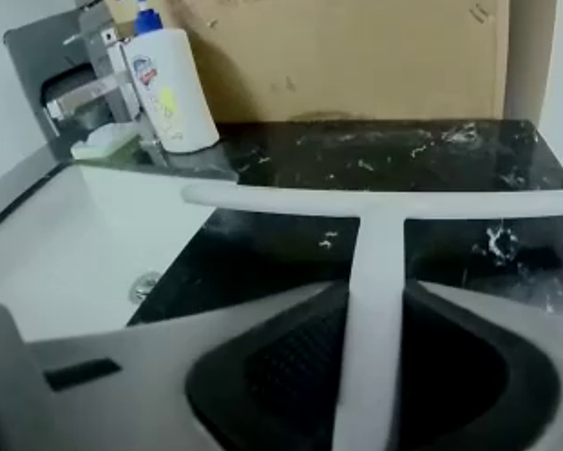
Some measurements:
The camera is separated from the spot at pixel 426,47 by 18.9 centimeters.
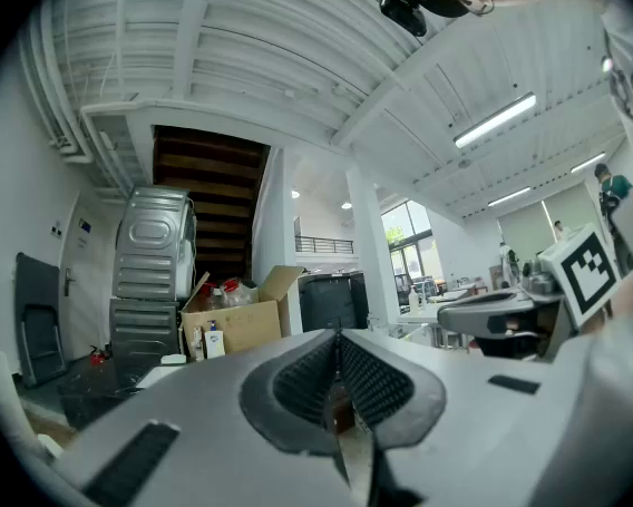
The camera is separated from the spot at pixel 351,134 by 151.6 centimeters.
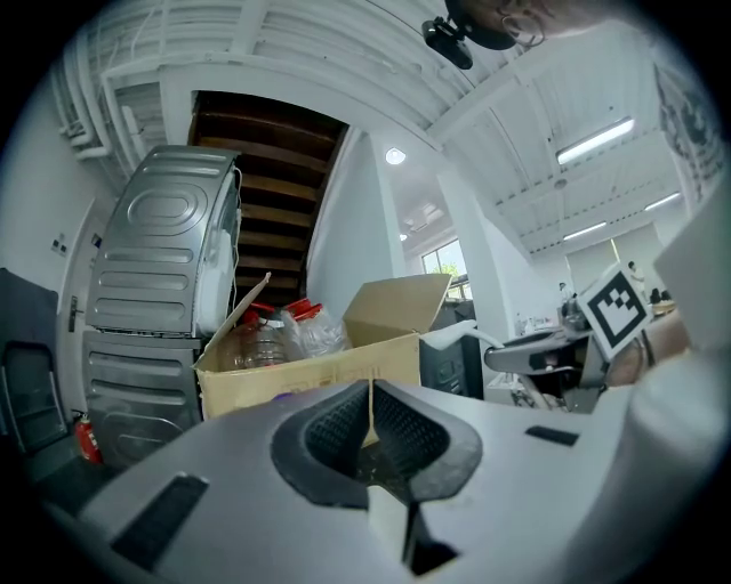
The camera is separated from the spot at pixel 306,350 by 56.2 centimeters.
